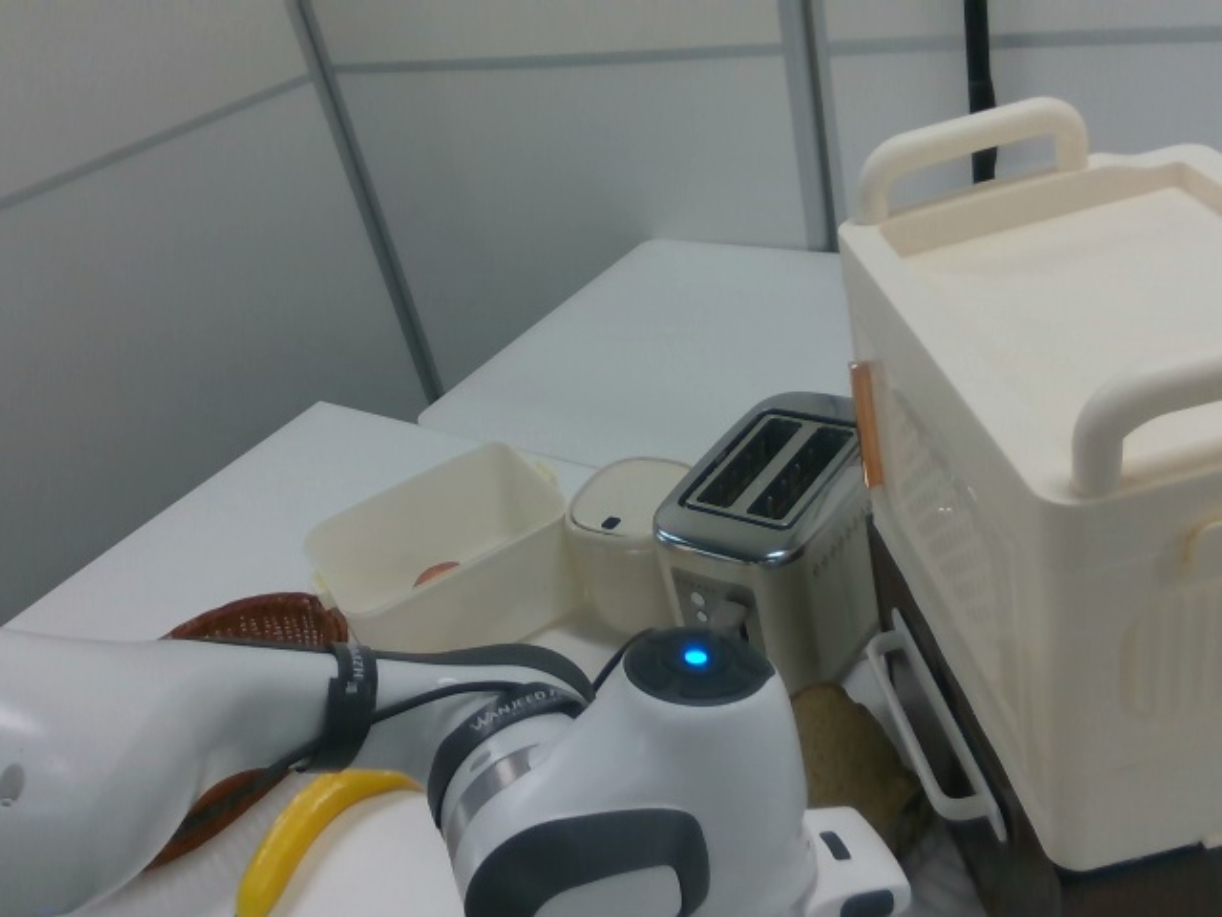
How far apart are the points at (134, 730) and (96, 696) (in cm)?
2.0
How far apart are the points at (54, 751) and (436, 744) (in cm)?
21.2
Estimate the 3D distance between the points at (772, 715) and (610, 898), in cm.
10.9
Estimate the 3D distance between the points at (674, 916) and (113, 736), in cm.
25.8
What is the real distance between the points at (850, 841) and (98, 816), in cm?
38.0
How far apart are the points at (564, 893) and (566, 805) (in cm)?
3.7
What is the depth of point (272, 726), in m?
0.560
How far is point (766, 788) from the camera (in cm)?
53.7
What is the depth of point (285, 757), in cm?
57.5
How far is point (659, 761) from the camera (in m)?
0.522
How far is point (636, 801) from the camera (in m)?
0.523
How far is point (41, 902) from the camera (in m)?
0.434
